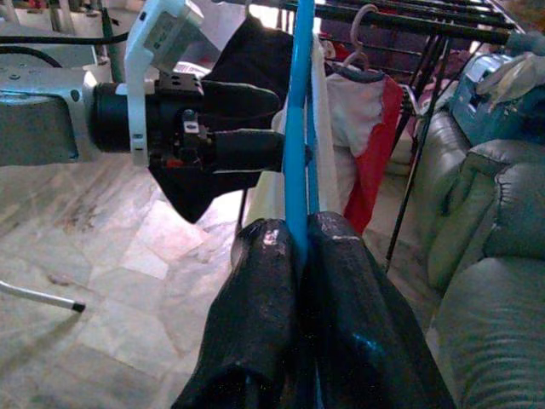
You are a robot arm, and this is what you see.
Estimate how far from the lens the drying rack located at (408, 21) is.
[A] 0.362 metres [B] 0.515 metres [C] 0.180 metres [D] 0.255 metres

B

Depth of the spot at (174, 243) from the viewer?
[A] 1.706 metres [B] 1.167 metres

B

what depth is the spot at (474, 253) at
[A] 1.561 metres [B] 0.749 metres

B

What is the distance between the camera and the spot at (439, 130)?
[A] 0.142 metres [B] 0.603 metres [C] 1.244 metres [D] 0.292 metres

C

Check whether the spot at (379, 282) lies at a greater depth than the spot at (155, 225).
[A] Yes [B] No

B

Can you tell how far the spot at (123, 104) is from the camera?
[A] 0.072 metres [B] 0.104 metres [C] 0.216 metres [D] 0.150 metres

C

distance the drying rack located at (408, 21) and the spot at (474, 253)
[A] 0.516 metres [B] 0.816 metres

A

